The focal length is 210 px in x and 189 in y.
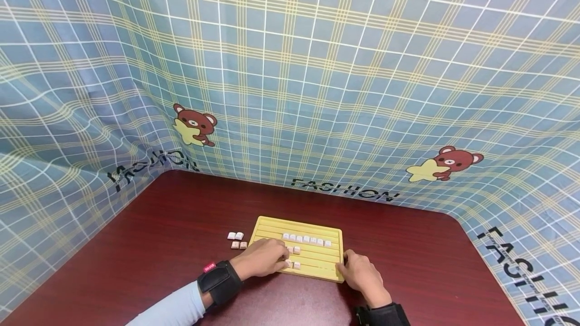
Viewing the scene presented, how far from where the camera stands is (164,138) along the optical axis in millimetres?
614

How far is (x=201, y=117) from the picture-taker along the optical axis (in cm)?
49.1

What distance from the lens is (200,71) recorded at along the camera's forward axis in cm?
40.5

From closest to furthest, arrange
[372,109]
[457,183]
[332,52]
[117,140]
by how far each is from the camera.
[332,52] → [372,109] → [117,140] → [457,183]

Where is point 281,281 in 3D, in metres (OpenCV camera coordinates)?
(-0.017, 0.294, 0.478)

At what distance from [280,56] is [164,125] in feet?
1.321

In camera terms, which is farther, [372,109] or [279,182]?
[279,182]

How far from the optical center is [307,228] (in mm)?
582

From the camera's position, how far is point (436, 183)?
596mm

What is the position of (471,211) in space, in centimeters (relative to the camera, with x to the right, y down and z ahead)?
(56.9, 16.8, 66.2)

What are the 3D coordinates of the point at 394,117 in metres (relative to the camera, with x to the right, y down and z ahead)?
(0.218, -0.102, 0.438)

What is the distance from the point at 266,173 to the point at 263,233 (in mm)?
190

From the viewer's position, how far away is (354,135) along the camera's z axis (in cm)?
48.3

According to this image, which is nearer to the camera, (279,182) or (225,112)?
(225,112)

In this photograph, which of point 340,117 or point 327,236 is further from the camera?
point 327,236

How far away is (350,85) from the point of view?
15.61 inches

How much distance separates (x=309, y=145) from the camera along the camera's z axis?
1.681 ft

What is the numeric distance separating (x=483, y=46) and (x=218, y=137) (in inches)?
21.28

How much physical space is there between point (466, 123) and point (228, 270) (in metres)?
0.562

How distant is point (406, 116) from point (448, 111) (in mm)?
75

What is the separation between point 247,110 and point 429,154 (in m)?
0.445

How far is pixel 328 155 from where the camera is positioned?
0.533 m

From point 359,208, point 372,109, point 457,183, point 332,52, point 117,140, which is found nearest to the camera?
point 332,52
